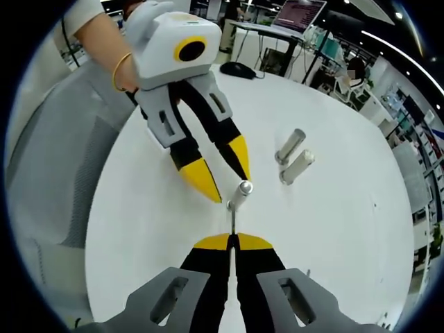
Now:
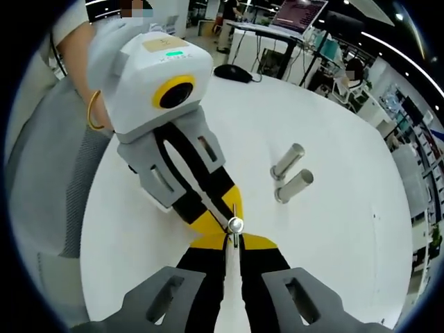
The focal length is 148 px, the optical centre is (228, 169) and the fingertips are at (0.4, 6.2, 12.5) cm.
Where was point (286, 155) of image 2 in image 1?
[288, 139]
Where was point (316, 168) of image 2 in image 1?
[317, 154]
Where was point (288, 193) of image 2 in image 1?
[291, 173]
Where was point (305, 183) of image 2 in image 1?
[307, 162]
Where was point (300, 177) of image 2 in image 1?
[302, 156]
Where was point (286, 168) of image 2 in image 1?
[289, 153]
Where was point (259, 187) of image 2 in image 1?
[265, 171]
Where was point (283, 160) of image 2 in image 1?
[286, 145]
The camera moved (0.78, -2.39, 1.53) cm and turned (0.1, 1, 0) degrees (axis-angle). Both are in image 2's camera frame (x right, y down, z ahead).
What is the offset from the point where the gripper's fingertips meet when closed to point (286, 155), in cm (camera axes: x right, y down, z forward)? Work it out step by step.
In image 1: (288, 139)
Lens distortion: small
Corrected for the turn = (288, 139) rotated by (-0.1, -1, 0) degrees = (285, 139)
Disparity in y = 139 - 155 = -16 px
Pixels from centre = 139 - 169 = -30 px
Depth = (focal length * move down - pixels from centre * move ahead) / disparity = (148 * (-2.39) - (-30) * 1.53) / (-16) = (-353.72 - (-45.9)) / (-16) = -307.82 / (-16) = 19.2 cm
Right of the camera ≈ 7.9 cm
Down from the camera ≈ -2.0 cm
Offset = (right, down, depth) - fingertips = (7.9, -2.0, 19.2) - (0.4, 6.2, 12.5) = (7.5, -8.2, 6.7) cm
Between the fingers? no
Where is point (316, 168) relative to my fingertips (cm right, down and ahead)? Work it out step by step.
In image 1: (317, 154)
Lens distortion: too large to triangulate
Depth ≈ 24.7 cm
Right of the camera ≈ 16.8 cm
Down from the camera ≈ -0.3 cm
Offset = (right, down, depth) - fingertips = (16.8, -0.3, 24.7) - (0.4, 6.2, 12.5) = (16.4, -6.5, 12.2) cm
Between the fingers? no
